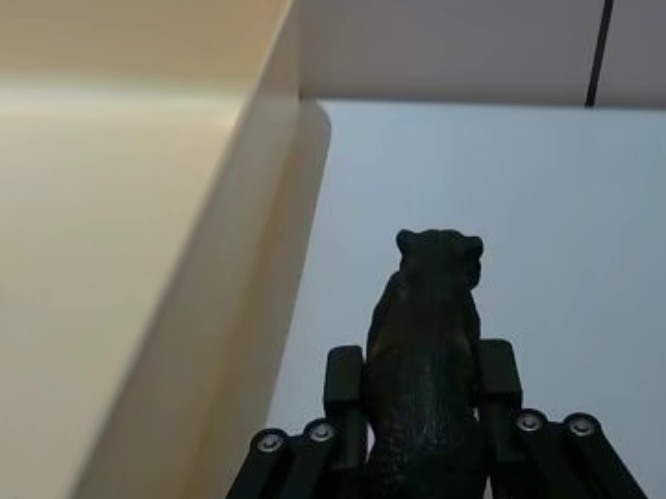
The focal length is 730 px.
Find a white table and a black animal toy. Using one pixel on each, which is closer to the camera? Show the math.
White table: pixel (628, 235), depth ≈ 32.0 cm
Black animal toy: pixel (433, 298), depth ≈ 16.7 cm
Depths: 16.7 < 32.0
Answer: black animal toy
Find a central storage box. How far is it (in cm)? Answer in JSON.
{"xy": [211, 307], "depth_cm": 21.4}
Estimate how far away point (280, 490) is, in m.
0.140
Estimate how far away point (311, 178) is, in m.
0.337
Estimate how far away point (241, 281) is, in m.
0.258
